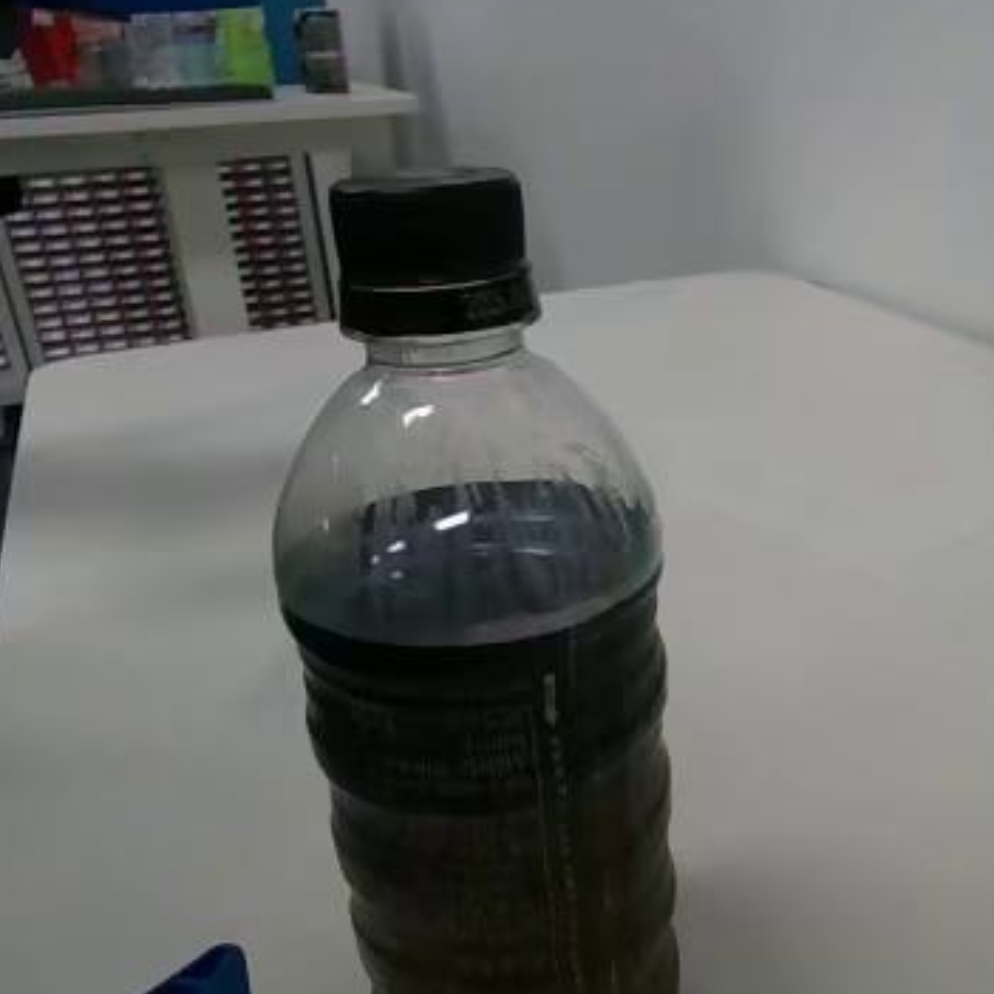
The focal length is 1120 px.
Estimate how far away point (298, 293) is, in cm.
298.9
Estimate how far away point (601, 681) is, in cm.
18.6
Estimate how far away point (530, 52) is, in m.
1.37
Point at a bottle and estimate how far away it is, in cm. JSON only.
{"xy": [468, 581], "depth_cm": 17.1}
